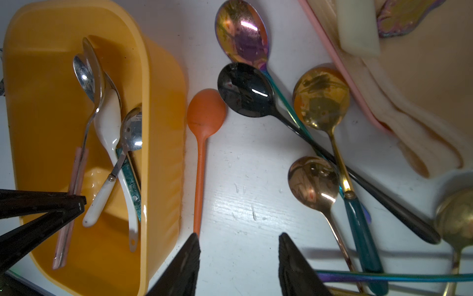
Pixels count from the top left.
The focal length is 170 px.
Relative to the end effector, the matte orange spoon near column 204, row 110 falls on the left.
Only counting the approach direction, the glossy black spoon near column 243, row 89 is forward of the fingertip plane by 0.077 m.
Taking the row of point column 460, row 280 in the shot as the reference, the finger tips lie above it.
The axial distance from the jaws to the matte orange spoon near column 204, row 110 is 0.092 m.
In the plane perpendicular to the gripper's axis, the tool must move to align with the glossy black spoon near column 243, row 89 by 0.005 m right and 0.066 m up.
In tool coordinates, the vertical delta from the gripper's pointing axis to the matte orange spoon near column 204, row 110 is 0.047 m up.
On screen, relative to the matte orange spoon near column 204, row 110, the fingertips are lower.
